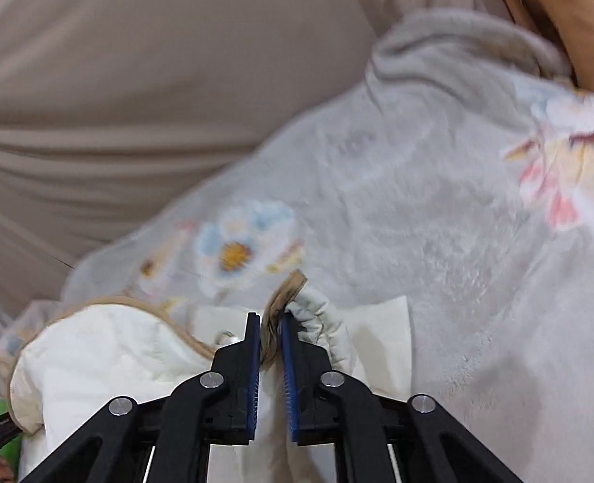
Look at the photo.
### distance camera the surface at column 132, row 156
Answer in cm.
Approx. 52.2 cm

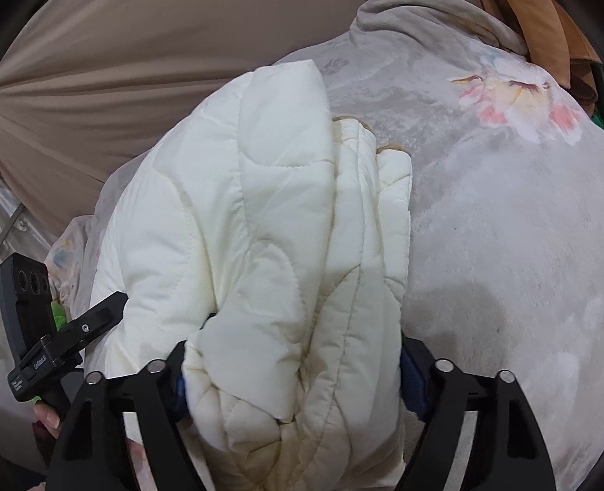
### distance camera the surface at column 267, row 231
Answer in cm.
Approx. 9.2 cm

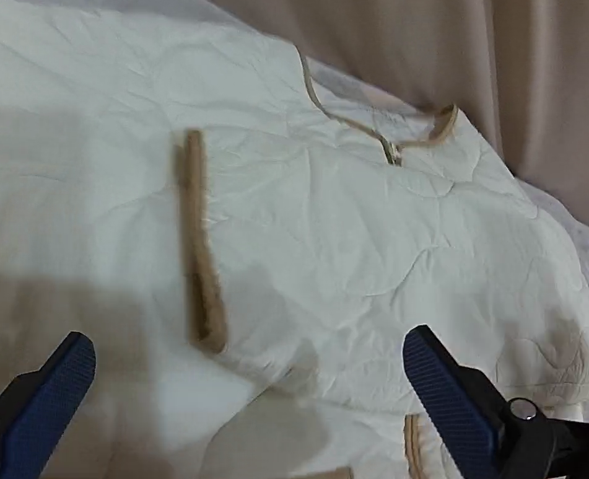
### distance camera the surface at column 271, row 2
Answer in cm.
Approx. 32.5 cm

